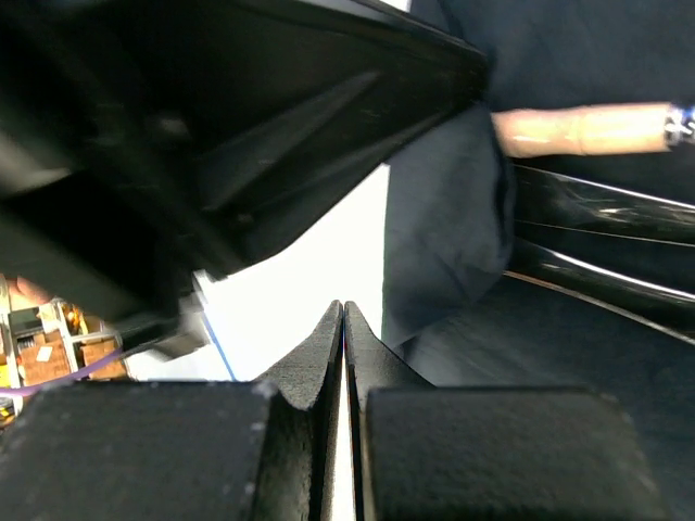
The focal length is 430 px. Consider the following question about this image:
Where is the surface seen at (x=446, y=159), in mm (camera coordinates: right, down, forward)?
(28, -29, 121)

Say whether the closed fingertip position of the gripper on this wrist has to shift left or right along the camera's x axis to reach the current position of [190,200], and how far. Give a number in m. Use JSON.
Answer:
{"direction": "left", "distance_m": 0.029}

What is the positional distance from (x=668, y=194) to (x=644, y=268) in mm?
17

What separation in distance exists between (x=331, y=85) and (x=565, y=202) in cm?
6.5

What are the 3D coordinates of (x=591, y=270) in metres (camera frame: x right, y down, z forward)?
(0.061, 0.003, 0.106)

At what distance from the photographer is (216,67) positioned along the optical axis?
7.8 centimetres

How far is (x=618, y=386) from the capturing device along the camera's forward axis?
107 millimetres

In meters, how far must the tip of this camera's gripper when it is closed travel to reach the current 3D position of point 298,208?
0.051

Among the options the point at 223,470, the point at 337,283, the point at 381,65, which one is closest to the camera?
the point at 223,470

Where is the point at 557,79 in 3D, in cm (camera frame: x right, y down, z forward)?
(5.1, -4.4, 10.2)

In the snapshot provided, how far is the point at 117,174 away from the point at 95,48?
0.019 m

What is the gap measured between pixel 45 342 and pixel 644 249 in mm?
4071

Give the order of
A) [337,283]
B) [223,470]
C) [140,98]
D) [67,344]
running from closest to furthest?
[223,470] < [140,98] < [337,283] < [67,344]

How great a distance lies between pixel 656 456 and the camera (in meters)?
0.103

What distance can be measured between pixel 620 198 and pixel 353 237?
106mm

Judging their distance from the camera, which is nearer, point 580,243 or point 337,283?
point 580,243

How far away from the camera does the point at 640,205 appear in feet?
0.307

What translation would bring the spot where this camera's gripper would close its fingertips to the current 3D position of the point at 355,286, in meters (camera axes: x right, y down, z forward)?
(0.006, -0.006, 0.041)

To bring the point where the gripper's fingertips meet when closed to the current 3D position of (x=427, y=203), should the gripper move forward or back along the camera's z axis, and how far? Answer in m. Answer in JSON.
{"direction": "back", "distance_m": 0.020}

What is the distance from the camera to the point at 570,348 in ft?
0.378

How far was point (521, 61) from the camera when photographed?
0.356 ft

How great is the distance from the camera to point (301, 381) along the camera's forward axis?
0.266ft

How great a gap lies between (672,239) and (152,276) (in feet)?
0.365

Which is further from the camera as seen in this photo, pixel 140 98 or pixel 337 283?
pixel 337 283

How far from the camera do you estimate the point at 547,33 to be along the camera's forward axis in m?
0.102

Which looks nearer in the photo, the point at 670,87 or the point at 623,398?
the point at 670,87

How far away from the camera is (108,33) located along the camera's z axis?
0.215 feet
